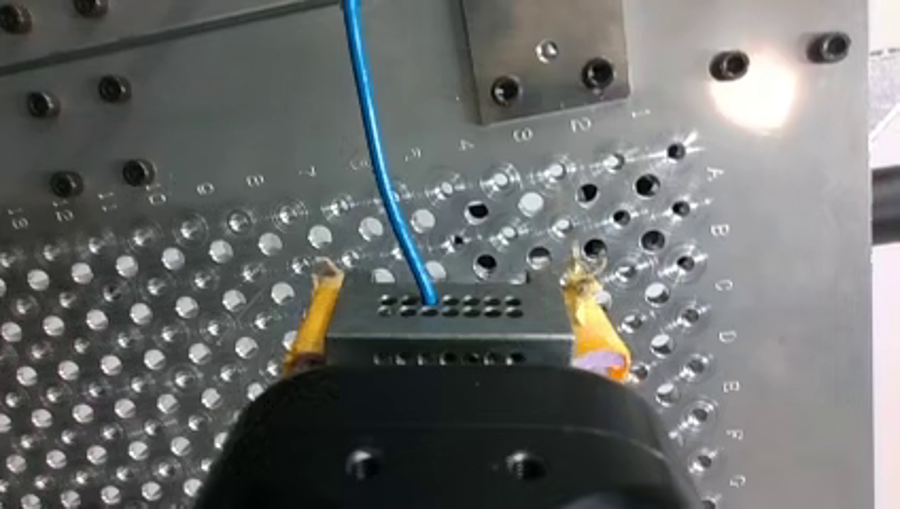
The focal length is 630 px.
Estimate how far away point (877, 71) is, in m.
0.222
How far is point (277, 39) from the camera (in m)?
0.226
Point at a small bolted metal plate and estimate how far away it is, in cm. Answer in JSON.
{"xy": [548, 49], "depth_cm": 21.2}
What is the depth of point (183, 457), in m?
0.273
